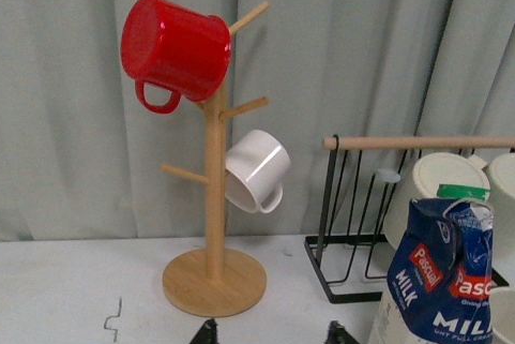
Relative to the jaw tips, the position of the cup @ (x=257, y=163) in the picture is higher.
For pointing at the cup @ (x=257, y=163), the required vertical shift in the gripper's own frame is down.
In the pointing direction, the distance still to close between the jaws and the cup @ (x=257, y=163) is 35.5 cm.
